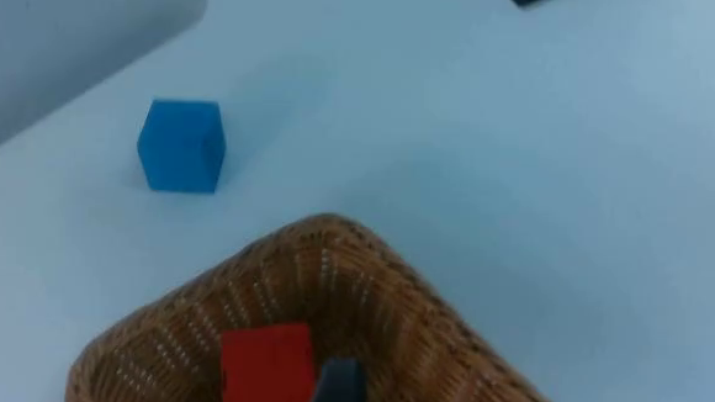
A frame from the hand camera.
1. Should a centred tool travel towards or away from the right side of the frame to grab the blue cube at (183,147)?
away from
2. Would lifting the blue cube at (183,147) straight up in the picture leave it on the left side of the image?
yes
